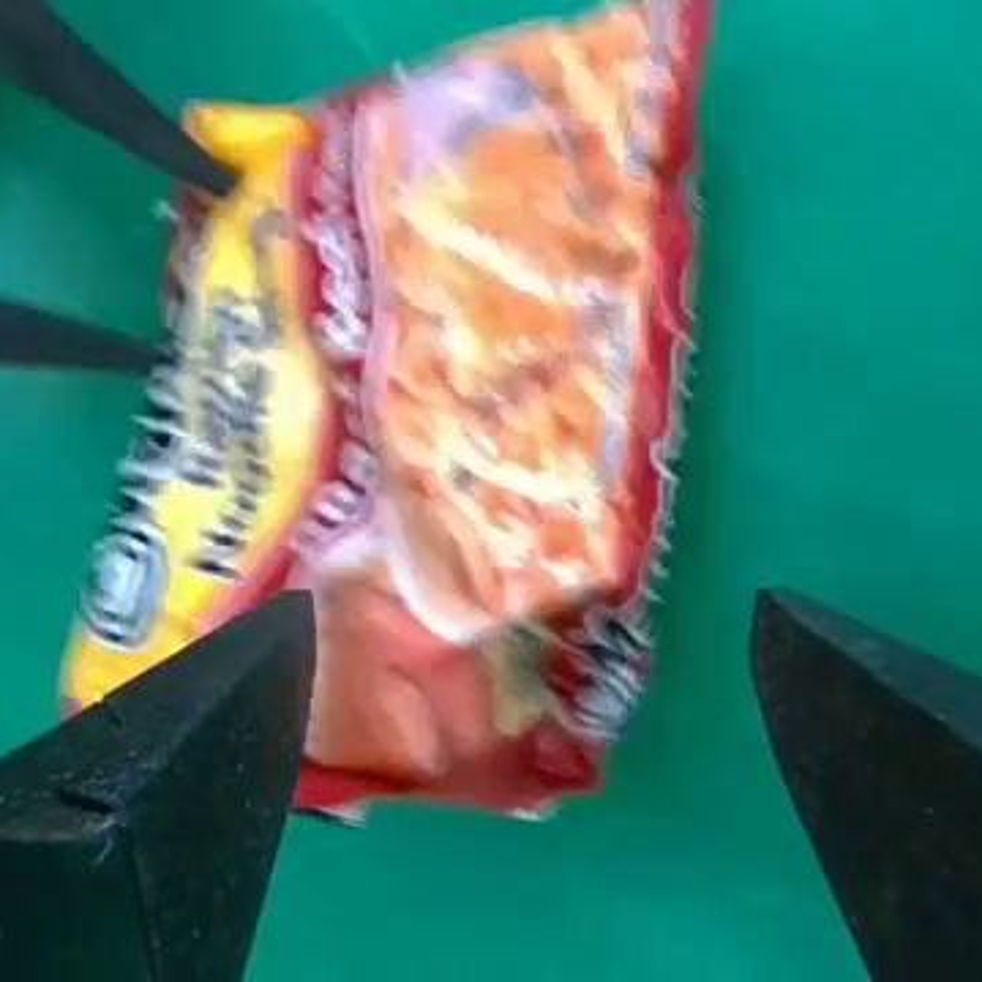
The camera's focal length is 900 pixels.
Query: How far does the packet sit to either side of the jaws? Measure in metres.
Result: 0.018 meters to the left.
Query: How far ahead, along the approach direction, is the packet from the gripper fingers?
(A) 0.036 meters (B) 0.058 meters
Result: A
